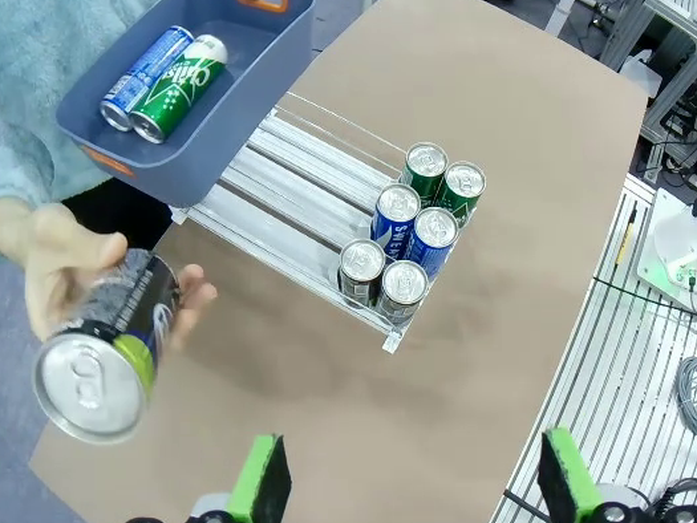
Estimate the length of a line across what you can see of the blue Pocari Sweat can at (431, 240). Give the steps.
Real size ≈ 4.8 cm
Edges: (412, 231), (449, 250)
Apparent size = √((449 − 412)² + (250 − 231)²) = 42 px
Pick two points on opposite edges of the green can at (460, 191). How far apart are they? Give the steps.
Real size ≈ 4.6 cm
Edges: (444, 183), (477, 200)
Apparent size = √((477 − 444)² + (200 − 183)²) = 37 px
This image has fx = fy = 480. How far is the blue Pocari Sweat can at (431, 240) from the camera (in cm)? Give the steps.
Distance = focal length × real size ÷ apparent size = 480 × 4.8 ÷ 42 = 54.9 cm
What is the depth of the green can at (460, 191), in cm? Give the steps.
Distance = focal length × real size ÷ apparent size = 480 × 4.6 ÷ 37 = 59.7 cm
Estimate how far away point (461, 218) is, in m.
0.628
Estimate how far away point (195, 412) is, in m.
0.568
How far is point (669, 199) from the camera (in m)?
0.971
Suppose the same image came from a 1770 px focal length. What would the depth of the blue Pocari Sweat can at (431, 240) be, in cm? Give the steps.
Distance = focal length × real size ÷ apparent size = 1770 × 4.8 ÷ 42 = 202.3 cm
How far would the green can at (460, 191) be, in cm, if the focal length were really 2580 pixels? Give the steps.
Distance = focal length × real size ÷ apparent size = 2580 × 4.6 ÷ 37 = 320.8 cm
